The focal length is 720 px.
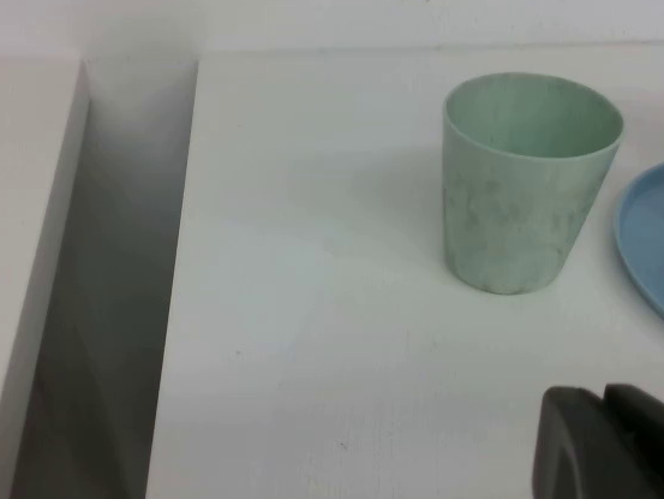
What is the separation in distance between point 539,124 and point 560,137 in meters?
0.01

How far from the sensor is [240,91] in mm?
559

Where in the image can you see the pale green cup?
(527, 177)

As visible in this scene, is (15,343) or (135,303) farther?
(135,303)

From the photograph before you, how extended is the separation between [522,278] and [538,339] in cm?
3.2

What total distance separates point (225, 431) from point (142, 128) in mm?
412

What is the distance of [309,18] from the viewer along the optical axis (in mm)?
596

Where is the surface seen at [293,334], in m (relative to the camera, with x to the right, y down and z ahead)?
(-0.019, 0.041, 0.350)

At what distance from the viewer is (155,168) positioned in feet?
2.22

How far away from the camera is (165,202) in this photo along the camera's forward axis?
70.3cm

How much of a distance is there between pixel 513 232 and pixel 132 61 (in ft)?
1.31

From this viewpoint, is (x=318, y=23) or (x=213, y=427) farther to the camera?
(x=318, y=23)

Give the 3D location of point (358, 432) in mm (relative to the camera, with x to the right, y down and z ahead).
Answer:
(11, 77, 304)

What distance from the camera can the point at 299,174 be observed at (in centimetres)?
46.7

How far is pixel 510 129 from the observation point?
379 mm

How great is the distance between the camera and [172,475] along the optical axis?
11.32 inches

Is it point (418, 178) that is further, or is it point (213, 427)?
point (418, 178)

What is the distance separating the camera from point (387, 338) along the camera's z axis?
348 millimetres
